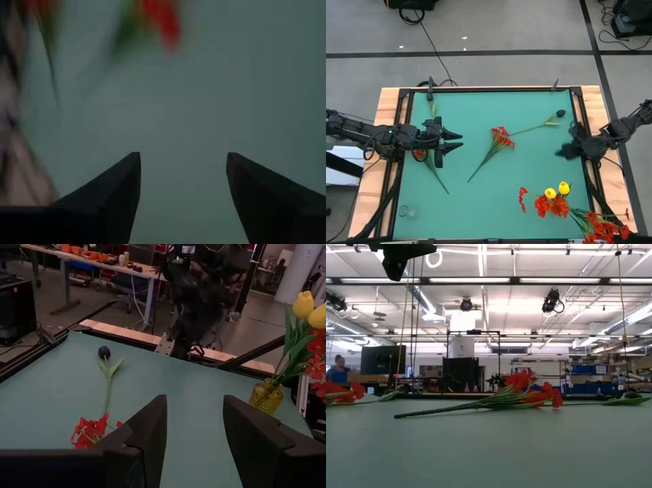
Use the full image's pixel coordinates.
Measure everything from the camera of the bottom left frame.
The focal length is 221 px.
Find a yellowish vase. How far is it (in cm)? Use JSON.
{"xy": [267, 399], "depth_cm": 54.0}
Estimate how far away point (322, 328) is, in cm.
36.3
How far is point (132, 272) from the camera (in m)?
2.737
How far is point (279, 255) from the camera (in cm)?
466.9
